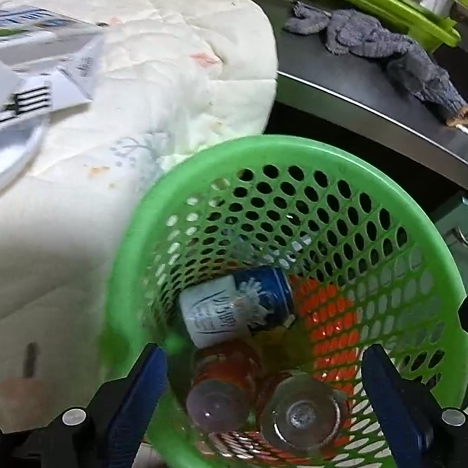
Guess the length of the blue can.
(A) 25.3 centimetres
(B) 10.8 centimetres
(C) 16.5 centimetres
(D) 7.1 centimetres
B
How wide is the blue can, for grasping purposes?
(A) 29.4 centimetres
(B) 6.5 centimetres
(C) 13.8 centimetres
B
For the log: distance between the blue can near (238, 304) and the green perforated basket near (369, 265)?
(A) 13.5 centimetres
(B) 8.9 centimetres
A
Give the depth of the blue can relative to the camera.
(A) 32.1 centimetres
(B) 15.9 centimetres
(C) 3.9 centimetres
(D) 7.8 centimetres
A
